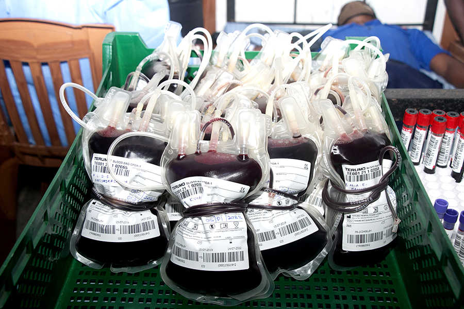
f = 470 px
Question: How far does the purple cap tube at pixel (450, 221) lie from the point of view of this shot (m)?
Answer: I'd say 0.654 meters.

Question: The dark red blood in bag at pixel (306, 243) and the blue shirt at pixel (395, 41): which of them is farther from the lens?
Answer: I'd go with the blue shirt.

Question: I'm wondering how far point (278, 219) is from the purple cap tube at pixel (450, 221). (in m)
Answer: About 0.259 meters, straight-line.

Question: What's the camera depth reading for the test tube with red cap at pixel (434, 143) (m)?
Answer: Roughly 0.746 meters from the viewpoint.

